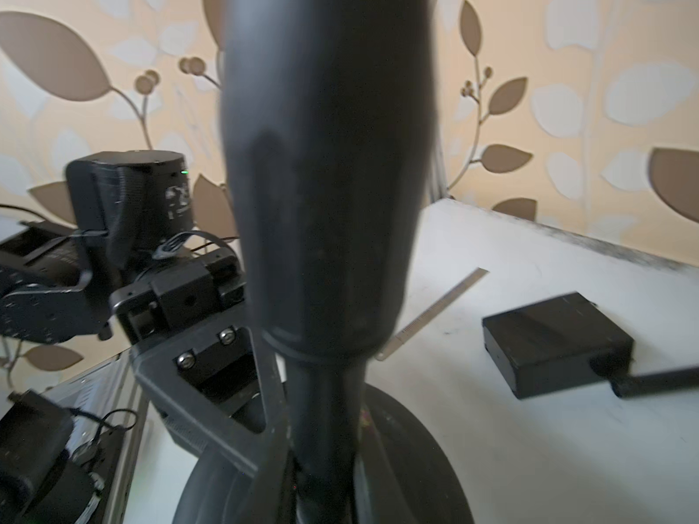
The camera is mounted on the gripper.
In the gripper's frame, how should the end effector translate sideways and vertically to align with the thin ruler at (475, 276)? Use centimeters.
23.8 to the right / 13.9 down

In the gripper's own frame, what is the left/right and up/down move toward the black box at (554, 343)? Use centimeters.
22.1 to the right / 10.6 down

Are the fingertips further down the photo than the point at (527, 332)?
yes

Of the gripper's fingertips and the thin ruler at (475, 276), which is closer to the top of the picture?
the thin ruler at (475, 276)

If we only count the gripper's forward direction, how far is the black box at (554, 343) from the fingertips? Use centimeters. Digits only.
15.3

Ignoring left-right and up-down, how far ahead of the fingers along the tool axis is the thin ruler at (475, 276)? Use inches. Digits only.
13.0

